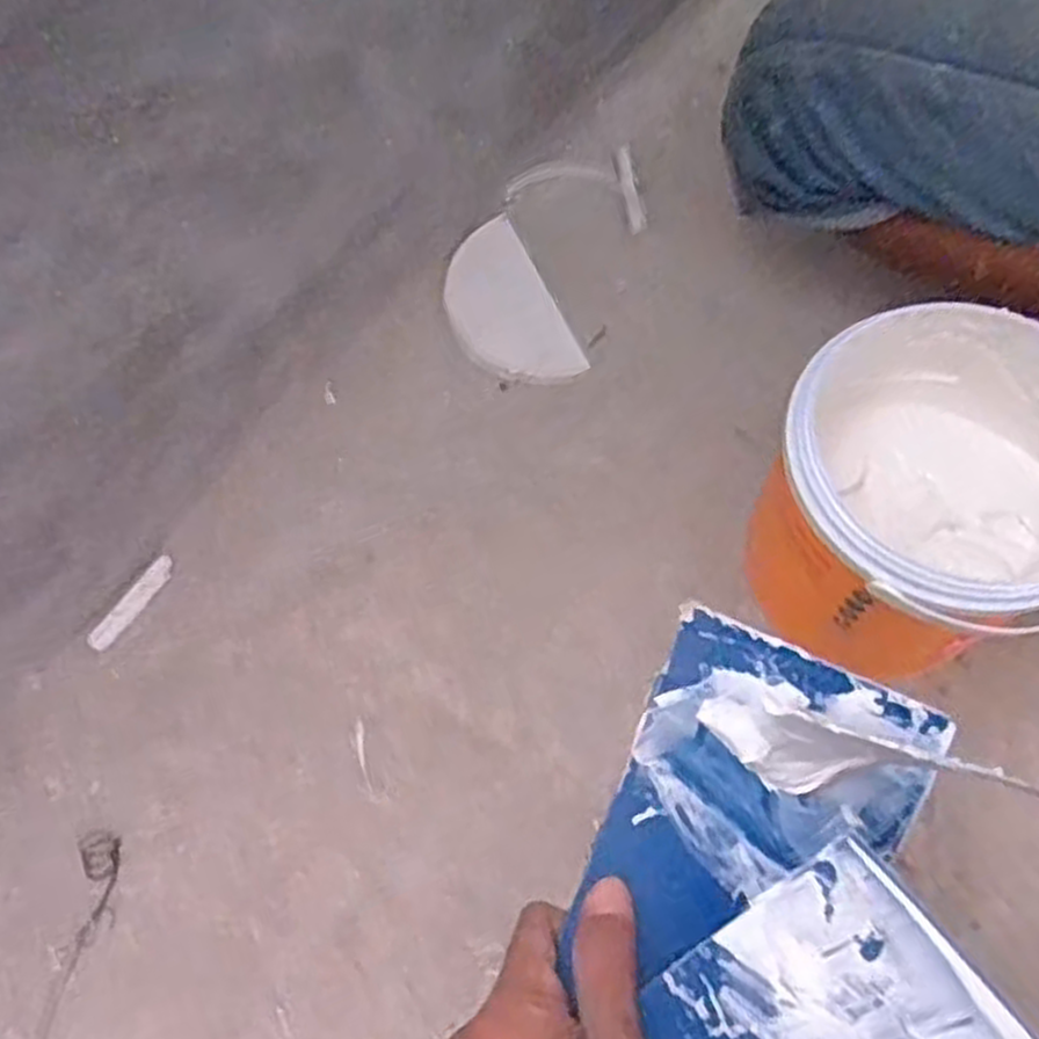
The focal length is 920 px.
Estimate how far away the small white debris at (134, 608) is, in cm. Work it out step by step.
Opposite edges: (172, 559), (92, 649)
Physical size ≈ 7.4 cm
Size in pixels = √((172 - 92)² + (649 - 559)²) = 120 px
Distance = focal length × physical size / size in pixels = 920 × 7.4 / 120 = 56.7 cm
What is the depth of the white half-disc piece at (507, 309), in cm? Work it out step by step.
Opposite edges: (480, 226), (567, 380)
Physical size ≈ 12.4 cm
Size in pixels = √((567 - 480)² + (380 - 226)²) = 177 px
Distance = focal length × physical size / size in pixels = 920 × 12.4 / 177 = 64.5 cm
